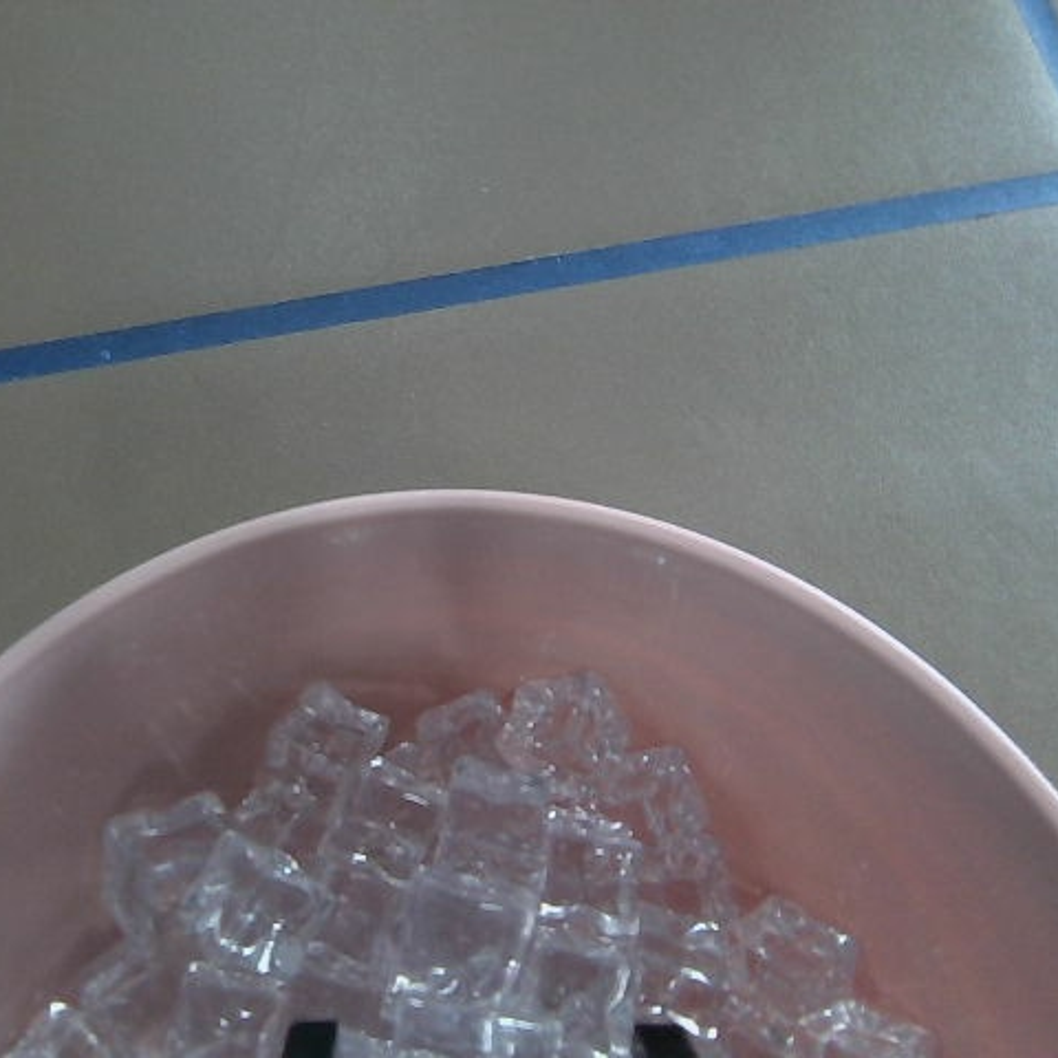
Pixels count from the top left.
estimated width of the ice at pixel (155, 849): 2.0 cm
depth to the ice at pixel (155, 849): 19.9 cm
